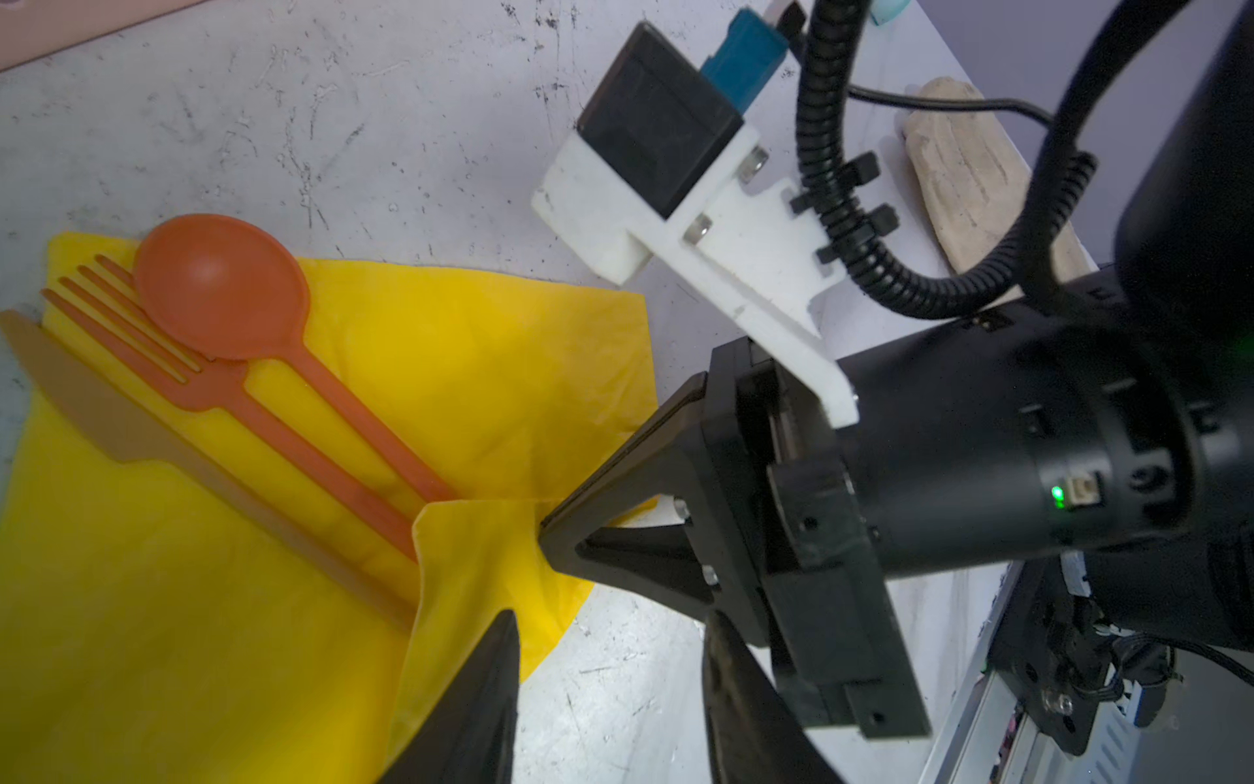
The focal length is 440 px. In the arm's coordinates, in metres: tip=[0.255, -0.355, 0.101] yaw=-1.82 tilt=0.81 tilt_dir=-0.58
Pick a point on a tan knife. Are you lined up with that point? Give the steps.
Tan knife: pixel (102, 408)
Going straight down, the gripper lands at: (544, 594)
Gap right in the picture ≈ -0.136 m
Gap up in the picture ≈ 0.053 m
Picture right, in the arm's axes = (cos(yaw), sin(yaw)) = (cos(-1.82), sin(-1.82)) = (-0.247, -0.969)
Picture up, in the arm's axes = (-sin(yaw), cos(yaw)) = (0.969, -0.247)
Move = gap right × picture right + gap up × picture up = -0.136 × (-0.247, -0.969) + 0.053 × (0.969, -0.247) = (0.085, 0.119) m
New position = tip + move = (0.255, -0.355) + (0.085, 0.119) = (0.340, -0.236) m
Distance to move = √(0.085² + 0.119²) = 0.146 m
Lined up (within 0.02 m)? 0.146 ≥ 0.02, so no
